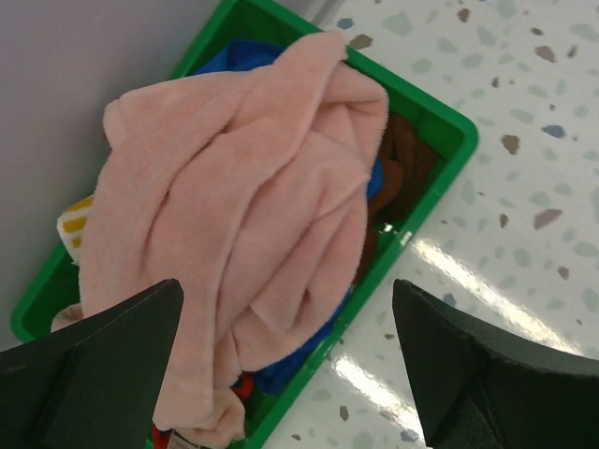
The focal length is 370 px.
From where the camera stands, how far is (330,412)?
340mm

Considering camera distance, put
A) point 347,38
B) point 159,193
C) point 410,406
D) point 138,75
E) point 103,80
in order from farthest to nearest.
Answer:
1. point 347,38
2. point 410,406
3. point 138,75
4. point 103,80
5. point 159,193

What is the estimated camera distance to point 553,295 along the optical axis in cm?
31.8

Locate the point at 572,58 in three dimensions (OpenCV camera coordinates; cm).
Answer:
(24.2, -15.3, 32.7)

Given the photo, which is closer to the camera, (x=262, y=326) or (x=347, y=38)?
(x=262, y=326)

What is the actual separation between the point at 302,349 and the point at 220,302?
0.310 feet

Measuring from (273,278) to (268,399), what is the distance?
0.173 m

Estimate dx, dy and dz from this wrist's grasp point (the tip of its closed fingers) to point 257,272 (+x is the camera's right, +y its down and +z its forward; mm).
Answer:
(-20, 2, 65)

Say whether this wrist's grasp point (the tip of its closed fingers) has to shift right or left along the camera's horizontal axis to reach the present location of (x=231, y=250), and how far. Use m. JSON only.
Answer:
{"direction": "left", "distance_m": 0.036}

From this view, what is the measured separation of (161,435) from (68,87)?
280mm

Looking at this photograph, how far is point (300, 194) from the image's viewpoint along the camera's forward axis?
22.0cm

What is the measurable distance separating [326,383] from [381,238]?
147 millimetres

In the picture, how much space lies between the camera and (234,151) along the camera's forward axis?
23.5 centimetres

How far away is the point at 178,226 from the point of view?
226 millimetres

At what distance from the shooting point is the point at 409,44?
13.77 inches

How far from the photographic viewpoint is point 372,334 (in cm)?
33.8

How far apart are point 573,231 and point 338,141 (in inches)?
9.10

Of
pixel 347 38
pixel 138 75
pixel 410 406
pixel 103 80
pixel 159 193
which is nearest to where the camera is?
pixel 159 193

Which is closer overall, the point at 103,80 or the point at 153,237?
the point at 153,237

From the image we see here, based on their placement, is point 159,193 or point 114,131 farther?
point 114,131

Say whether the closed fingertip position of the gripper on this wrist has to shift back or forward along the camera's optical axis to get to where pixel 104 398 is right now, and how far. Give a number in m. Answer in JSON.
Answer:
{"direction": "back", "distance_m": 0.058}

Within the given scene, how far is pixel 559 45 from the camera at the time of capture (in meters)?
0.330

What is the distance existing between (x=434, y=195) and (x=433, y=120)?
6.2 cm

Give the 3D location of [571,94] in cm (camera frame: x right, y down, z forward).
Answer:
(24.0, -12.1, 32.6)

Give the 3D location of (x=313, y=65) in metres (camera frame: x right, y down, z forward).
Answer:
(0.005, -0.106, 0.238)

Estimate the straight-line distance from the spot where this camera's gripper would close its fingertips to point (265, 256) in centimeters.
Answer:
6.7

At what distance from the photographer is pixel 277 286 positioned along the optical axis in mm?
217
